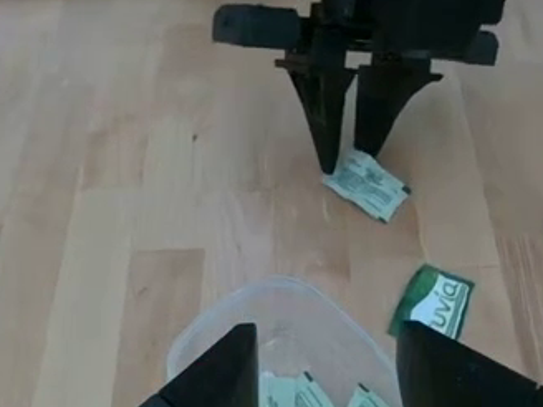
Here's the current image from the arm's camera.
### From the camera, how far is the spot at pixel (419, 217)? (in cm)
About 35.2 centimetres from the camera.

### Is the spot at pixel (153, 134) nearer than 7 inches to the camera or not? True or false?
False

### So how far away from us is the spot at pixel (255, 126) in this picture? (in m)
Around 0.402 metres.

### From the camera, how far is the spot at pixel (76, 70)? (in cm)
Maybe 44.5 centimetres.

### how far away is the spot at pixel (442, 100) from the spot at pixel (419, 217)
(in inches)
Best guess: 4.2 inches.

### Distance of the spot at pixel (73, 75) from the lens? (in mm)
Approximately 442 millimetres.

